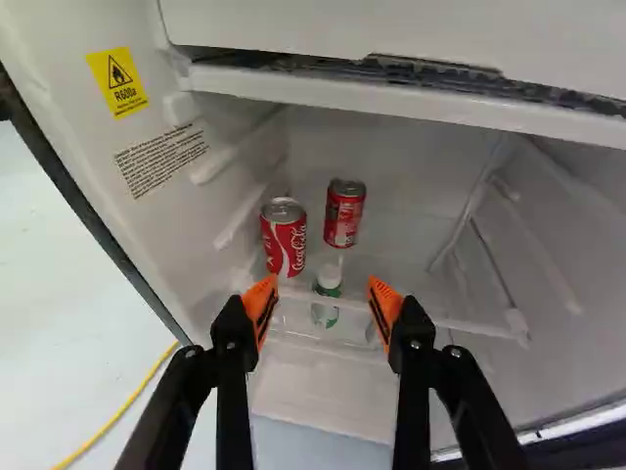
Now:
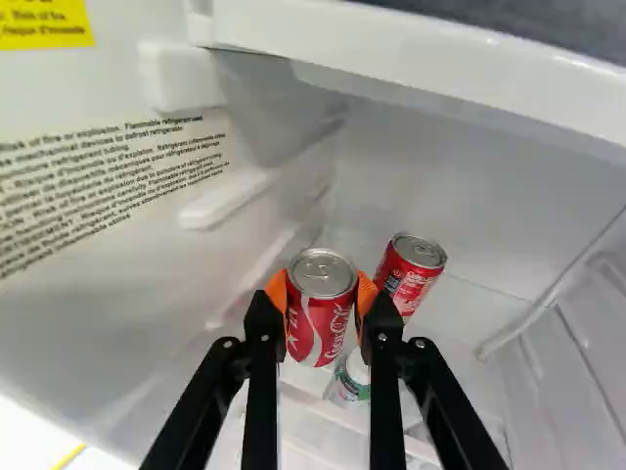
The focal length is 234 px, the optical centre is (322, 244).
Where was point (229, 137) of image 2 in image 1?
[206, 131]
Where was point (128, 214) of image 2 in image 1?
[171, 175]
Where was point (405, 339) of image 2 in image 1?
[371, 268]
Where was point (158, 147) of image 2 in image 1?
[177, 142]
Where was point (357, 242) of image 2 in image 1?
[319, 197]
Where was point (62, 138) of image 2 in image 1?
[146, 143]
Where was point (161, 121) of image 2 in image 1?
[176, 130]
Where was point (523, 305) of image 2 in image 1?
[451, 224]
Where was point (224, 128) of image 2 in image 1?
[202, 127]
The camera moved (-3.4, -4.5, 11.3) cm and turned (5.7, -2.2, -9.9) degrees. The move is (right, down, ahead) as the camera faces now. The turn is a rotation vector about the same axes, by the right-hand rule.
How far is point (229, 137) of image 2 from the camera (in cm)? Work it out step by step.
Match in image 1: (206, 131)
Lens distortion: small
Without the rotation = (206, 131) rotated by (-5.7, 2.2, 9.9) degrees = (240, 144)
Disparity in x = 240 − 229 = 11 px
Pixels from centre = 240 − 322 = -82 px
Depth = (focal length × move right − pixels from centre × move ahead) / disparity = (234 × (-3.4) − (-82) × 11.3) / 11 = (-795.6 − (-926.6)) / 11 = 131 / 11 = 11.9 cm
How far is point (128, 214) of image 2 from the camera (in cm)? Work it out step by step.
Match in image 1: (171, 175)
Lens distortion: small
Without the rotation = (171, 175) rotated by (-5.7, 2.2, 9.9) degrees = (199, 178)
Disparity in x = 199 − 128 = 71 px
Pixels from centre = 199 − 322 = -123 px
Depth = (focal length × move right − pixels from centre × move ahead) / disparity = (234 × (-3.4) − (-123) × 11.3) / 71 = (-795.6 − (-1389.9)) / 71 = 594.3 / 71 = 8.4 cm
